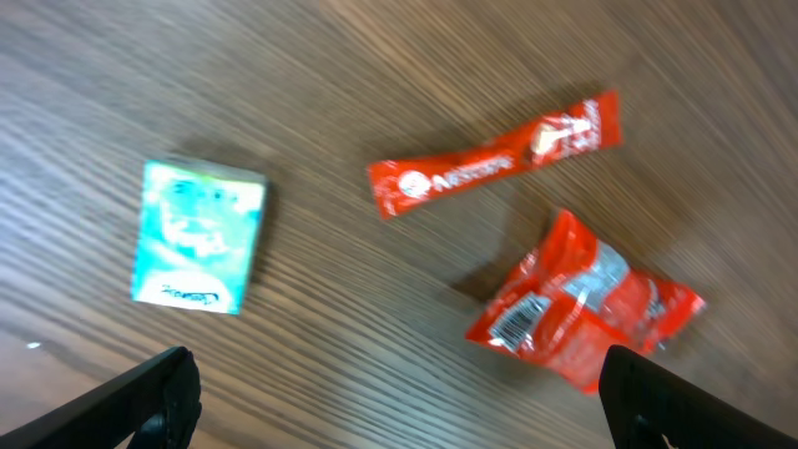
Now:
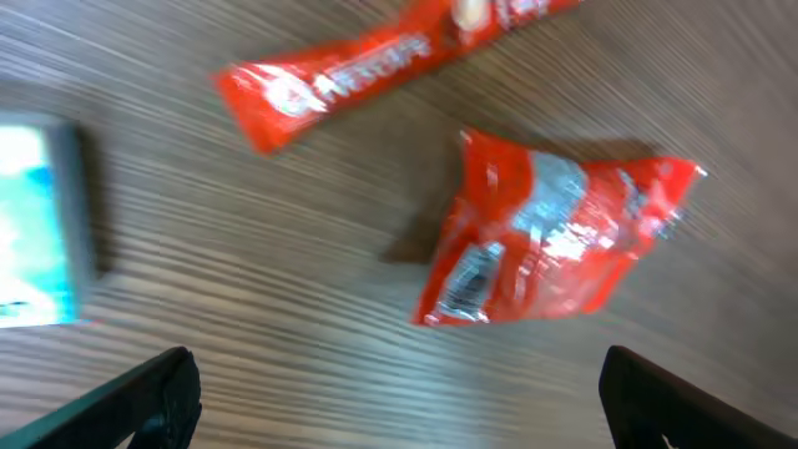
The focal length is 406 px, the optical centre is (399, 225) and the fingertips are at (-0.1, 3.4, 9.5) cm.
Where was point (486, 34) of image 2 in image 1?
[552, 158]
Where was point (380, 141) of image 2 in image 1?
[461, 220]
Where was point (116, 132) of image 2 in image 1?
[291, 189]
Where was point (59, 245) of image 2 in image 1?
[247, 260]
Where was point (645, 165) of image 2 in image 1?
[667, 284]
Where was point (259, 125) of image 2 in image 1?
[388, 200]
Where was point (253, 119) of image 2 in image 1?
[385, 195]
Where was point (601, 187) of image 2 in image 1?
[634, 286]
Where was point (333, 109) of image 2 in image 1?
[438, 196]
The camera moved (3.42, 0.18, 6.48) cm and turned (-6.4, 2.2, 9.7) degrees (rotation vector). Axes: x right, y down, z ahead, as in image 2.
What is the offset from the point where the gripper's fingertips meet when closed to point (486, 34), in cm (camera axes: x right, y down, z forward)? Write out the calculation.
Same point in image 1: (552, 158)
Lens distortion: small
Corrected for the turn = (552, 158) rotated by (6.4, -2.2, -9.7) degrees = (521, 88)
Shift in y = 88 - 34 = 54 px
Pixels from centre = 88 - 225 = -137 px
Depth = (focal length * move down - pixels from centre * move ahead) / shift = (406 * 0.18 - (-137) * 6.48) / 54 = (73.08 - (-887.76)) / 54 = 960.84 / 54 = 17.8 cm
Right of the camera = (x - centre x) * depth / focal length = (486 - 399) * 17.8 / 406 = 3.8 cm
Down from the camera = (y - centre y) * depth / focal length = (34 - 225) * 17.8 / 406 = -8.4 cm
From the fingertips = (right, down, depth) - fingertips = (3.8, -8.4, 17.8) - (-0.1, 3.4, 9.5) = (3.9, -11.8, 8.3) cm
Is that point where the fingertips would close? no
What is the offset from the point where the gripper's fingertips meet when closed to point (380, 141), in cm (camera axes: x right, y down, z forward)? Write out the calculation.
Same point in image 1: (461, 220)
Lens distortion: small
Corrected for the turn = (461, 220) rotated by (6.4, -2.2, -9.7) degrees = (440, 166)
Shift in x = 440 - 380 = 60 px
Pixels from centre = 440 - 399 = 41 px
Depth = (focal length * move right - pixels from centre * move ahead) / shift = (406 * 3.42 - 41 * 6.48) / 60 = (1388.52 - 265.68) / 60 = 1122.84 / 60 = 18.7 cm
Right of the camera = (x - centre x) * depth / focal length = (380 - 399) * 18.7 / 406 = -0.9 cm
Down from the camera = (y - centre y) * depth / focal length = (141 - 225) * 18.7 / 406 = -3.9 cm
From the fingertips = (right, down, depth) - fingertips = (-0.9, -3.9, 18.7) - (-0.1, 3.4, 9.5) = (-0.8, -7.3, 9.2) cm
Is that point where the fingertips would close? no
